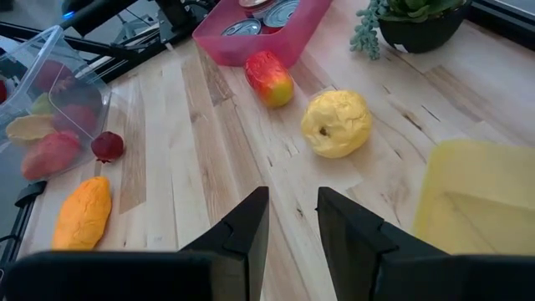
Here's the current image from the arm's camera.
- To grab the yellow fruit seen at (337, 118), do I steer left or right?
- right
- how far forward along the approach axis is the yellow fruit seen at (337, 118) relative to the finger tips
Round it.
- roughly 6in
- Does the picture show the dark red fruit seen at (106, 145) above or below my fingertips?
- above
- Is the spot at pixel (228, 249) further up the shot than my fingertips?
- no
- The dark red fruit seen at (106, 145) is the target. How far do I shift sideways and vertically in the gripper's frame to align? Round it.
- left: 11in and down: 3in
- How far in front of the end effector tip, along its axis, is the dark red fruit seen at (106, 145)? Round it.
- roughly 12in
